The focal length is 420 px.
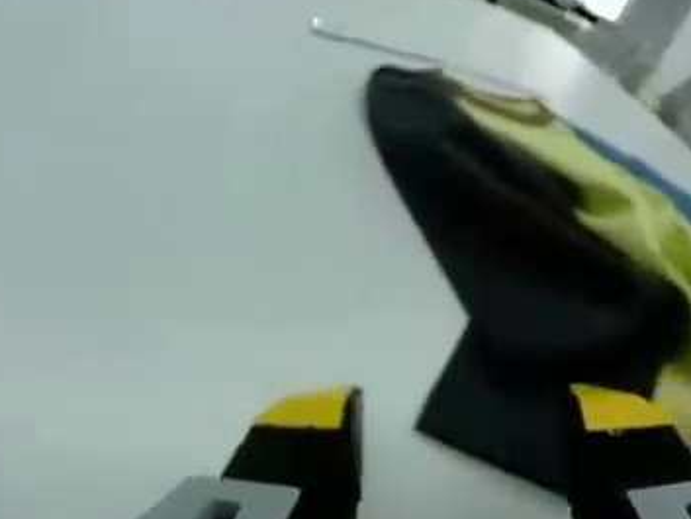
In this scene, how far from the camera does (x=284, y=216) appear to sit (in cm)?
18.2

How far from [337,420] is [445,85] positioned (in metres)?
0.305

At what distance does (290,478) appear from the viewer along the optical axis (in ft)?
0.248

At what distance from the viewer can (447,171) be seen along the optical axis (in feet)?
0.654

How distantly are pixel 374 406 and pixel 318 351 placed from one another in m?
0.027

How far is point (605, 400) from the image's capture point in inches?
3.41

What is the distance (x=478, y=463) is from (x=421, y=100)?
201 mm

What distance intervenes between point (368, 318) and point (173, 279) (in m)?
0.076

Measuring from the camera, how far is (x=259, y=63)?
27.1cm

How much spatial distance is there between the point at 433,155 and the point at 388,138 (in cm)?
3.4

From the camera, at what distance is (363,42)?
358mm

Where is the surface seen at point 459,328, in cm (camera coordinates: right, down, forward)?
(4.6, 2.9, 16.6)

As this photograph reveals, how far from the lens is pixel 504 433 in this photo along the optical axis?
0.132 m

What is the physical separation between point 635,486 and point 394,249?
0.143 meters

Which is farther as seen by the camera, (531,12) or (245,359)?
(531,12)

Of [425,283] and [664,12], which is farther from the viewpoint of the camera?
[664,12]

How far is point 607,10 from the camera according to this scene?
3.458 meters

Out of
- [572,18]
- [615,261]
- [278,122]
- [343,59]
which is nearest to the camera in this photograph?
[615,261]

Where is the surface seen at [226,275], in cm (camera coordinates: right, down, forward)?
(-4.6, 0.7, 15.4)

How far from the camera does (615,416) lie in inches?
3.15

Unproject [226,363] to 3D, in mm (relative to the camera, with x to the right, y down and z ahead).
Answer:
(-41, 34, 132)

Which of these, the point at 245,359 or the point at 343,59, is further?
the point at 343,59

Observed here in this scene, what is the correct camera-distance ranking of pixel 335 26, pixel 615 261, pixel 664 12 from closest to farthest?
pixel 615 261, pixel 335 26, pixel 664 12
